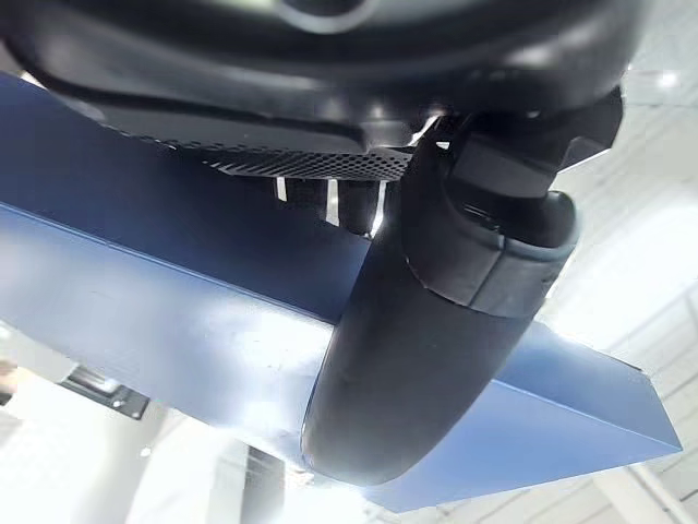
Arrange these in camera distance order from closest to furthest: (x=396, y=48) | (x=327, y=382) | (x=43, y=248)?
(x=396, y=48) → (x=327, y=382) → (x=43, y=248)

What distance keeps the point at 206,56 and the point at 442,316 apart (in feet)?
0.150

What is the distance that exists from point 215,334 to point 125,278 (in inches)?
1.12

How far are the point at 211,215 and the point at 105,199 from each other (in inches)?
1.02

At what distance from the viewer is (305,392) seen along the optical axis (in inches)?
4.59

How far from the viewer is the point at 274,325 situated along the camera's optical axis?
92 mm

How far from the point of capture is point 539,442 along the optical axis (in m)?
0.125

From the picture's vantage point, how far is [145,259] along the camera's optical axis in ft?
0.273

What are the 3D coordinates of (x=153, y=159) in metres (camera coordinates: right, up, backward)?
(-0.062, 0.035, -0.098)

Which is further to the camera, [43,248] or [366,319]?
[43,248]

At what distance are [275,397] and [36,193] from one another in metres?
0.093

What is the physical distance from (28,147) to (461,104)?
0.117 m

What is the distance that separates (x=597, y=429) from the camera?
0.114 meters

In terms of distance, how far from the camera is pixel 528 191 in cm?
5.0

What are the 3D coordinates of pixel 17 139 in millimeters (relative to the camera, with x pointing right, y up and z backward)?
(-98, 40, -92)

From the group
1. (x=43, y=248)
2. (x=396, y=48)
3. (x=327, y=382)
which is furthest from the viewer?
(x=43, y=248)

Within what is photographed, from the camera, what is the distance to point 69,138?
95 millimetres

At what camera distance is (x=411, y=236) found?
50mm

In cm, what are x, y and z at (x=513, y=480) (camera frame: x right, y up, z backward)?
(7.1, -9.3, -15.1)

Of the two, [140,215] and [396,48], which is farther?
[140,215]

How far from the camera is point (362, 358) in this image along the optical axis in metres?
0.059

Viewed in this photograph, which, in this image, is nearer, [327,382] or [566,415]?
[327,382]

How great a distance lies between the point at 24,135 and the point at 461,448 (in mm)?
183
